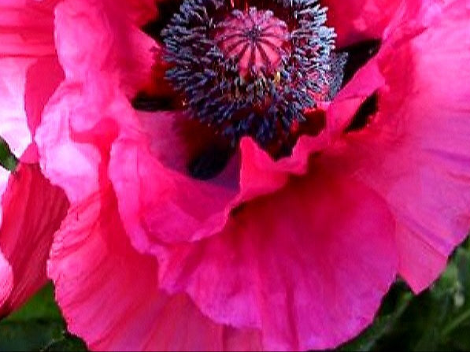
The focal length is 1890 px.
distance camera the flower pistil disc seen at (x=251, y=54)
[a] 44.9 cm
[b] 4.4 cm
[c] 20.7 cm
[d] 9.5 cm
[a] 44.9 cm
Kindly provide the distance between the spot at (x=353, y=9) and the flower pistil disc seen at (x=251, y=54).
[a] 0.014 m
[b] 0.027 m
[b] 0.027 m
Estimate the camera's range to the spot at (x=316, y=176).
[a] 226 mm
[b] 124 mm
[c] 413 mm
[c] 413 mm
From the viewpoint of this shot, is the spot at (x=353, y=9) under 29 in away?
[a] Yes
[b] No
[a] Yes
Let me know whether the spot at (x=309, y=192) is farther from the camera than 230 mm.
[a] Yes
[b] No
[a] Yes
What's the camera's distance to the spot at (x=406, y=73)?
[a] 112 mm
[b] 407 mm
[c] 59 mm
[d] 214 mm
[b] 407 mm
